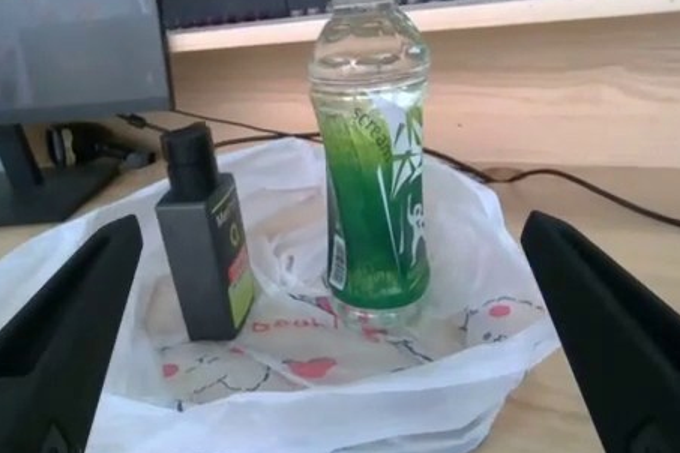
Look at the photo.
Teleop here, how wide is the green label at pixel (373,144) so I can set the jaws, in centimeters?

5.8 cm

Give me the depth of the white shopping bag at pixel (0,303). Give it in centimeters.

27.3 cm

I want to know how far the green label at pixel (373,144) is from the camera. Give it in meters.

0.273 m

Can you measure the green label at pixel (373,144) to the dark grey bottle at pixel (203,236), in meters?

0.115 m

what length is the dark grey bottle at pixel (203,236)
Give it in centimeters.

14.1 cm

